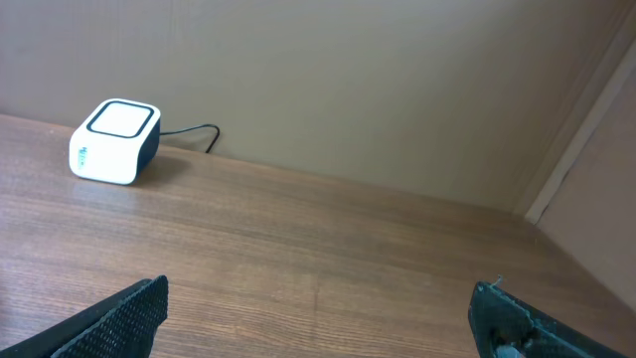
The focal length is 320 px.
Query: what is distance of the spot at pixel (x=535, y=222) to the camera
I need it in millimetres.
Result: Estimated at 684 millimetres.
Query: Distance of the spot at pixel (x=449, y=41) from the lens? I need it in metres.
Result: It's roughly 0.555 metres from the lens.
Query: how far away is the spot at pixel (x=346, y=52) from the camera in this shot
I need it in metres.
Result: The spot at pixel (x=346, y=52) sits about 0.556 metres away.
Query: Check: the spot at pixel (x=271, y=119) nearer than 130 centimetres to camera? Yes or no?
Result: Yes.
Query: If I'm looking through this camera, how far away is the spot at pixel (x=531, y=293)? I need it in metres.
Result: Looks like 0.449 metres.
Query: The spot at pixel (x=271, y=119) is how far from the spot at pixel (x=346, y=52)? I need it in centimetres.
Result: I'd say 17.9 centimetres.
